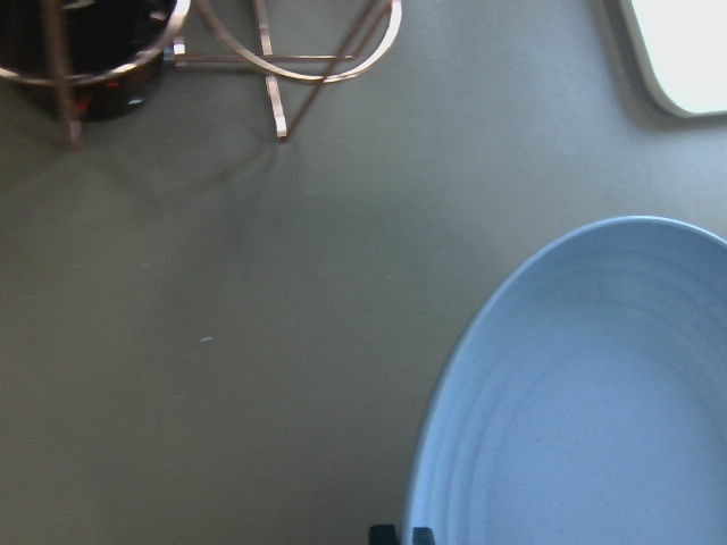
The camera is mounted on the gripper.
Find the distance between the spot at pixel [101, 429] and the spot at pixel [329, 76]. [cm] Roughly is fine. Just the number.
20
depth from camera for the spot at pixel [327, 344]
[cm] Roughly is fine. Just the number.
25
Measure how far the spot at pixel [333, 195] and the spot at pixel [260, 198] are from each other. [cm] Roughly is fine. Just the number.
4
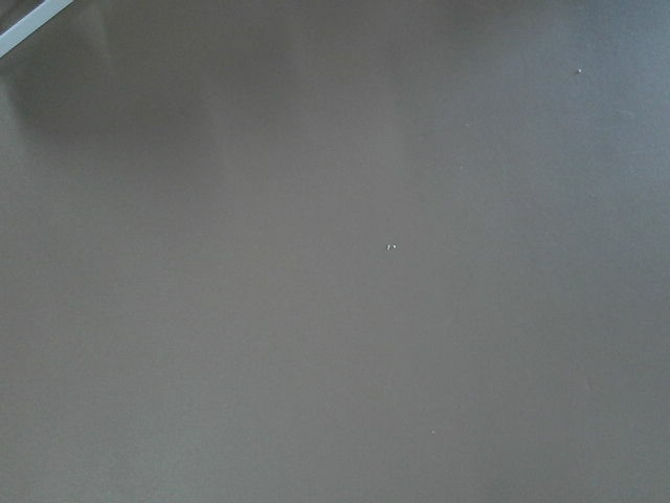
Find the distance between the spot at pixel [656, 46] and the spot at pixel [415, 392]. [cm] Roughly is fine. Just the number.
29
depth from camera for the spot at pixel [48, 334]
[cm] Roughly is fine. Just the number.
32
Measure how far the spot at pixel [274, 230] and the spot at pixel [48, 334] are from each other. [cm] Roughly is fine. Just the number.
16
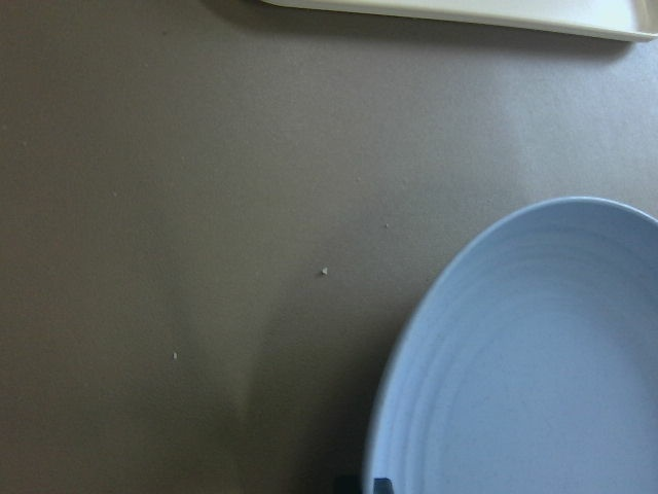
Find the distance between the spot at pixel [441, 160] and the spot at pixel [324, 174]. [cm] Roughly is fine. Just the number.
6
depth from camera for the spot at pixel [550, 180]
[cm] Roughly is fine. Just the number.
25
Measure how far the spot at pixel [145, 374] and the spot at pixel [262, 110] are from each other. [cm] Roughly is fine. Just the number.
11
